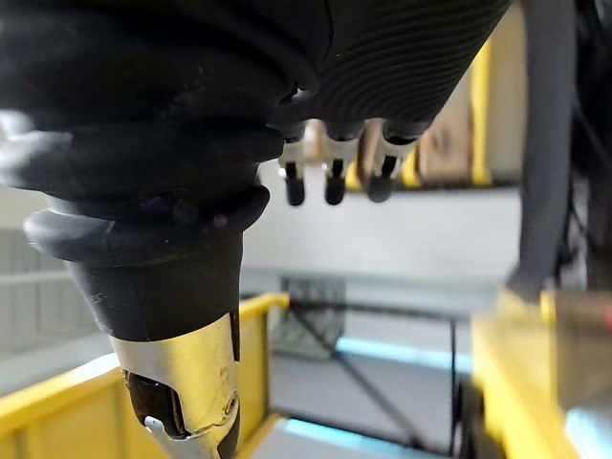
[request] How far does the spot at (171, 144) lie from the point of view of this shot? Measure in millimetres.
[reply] 52 millimetres
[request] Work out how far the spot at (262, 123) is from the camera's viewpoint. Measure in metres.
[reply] 0.066 metres
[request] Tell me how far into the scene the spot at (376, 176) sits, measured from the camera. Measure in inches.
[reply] 6.6 inches
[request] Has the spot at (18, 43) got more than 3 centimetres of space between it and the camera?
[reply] Yes
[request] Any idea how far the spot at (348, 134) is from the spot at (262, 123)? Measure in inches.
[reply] 2.5 inches
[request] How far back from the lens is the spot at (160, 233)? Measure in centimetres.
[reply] 6.3 centimetres
